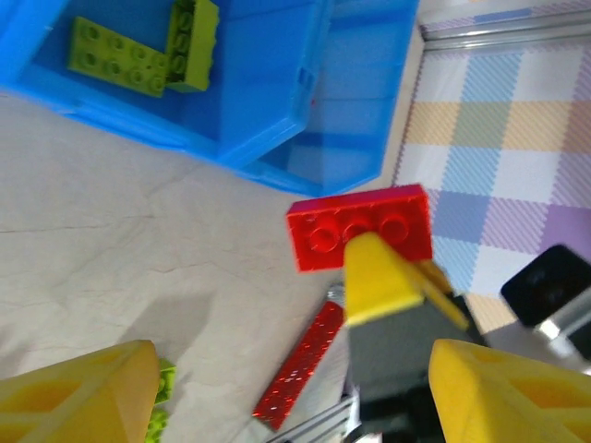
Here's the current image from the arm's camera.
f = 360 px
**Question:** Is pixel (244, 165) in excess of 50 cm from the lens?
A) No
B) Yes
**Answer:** A) No

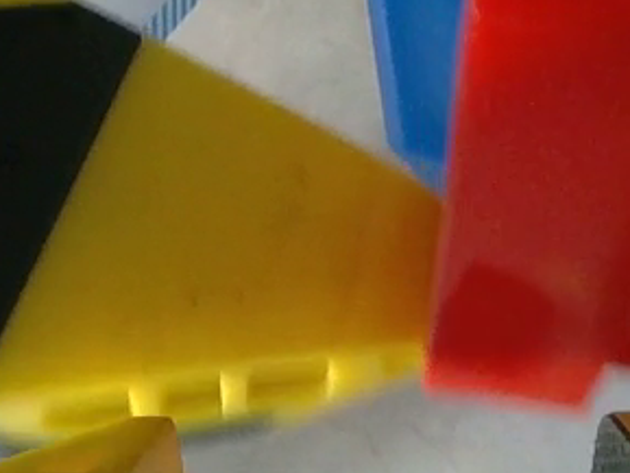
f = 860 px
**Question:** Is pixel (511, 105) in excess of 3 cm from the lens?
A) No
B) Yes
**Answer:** B) Yes

